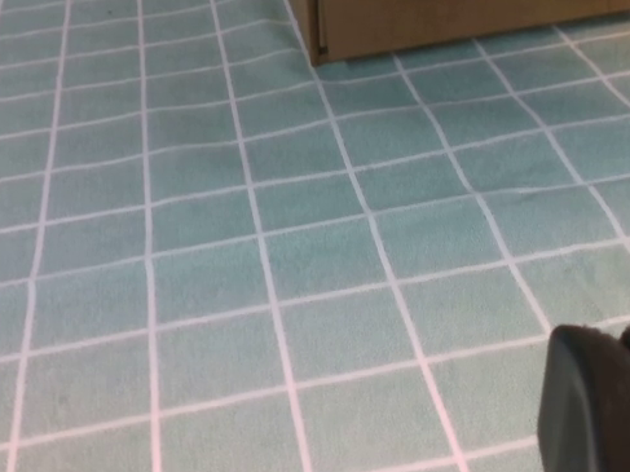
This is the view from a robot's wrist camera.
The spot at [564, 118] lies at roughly 0.381 metres from the camera.
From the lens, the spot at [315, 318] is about 0.298 metres away.
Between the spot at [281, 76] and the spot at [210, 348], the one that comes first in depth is the spot at [210, 348].
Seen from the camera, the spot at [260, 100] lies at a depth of 0.414 metres.
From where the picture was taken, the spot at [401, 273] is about 0.312 metres away.
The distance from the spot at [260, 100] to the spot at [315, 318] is 0.158 metres.
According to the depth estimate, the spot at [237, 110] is 0.409 metres from the camera.
